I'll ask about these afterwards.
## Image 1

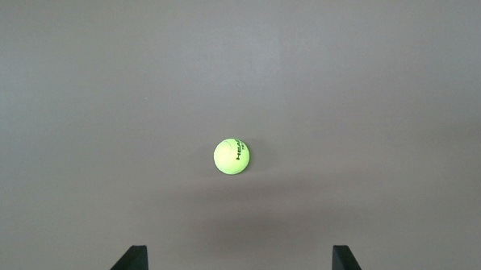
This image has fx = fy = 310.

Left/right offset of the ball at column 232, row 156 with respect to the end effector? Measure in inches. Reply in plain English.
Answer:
Roughly 1.6 in to the left for the ball at column 232, row 156.
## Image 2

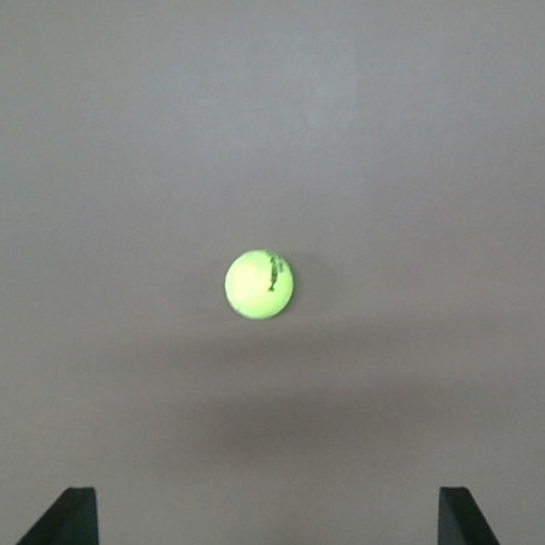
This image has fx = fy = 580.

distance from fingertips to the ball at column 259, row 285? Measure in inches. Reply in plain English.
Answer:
15.1 in away.
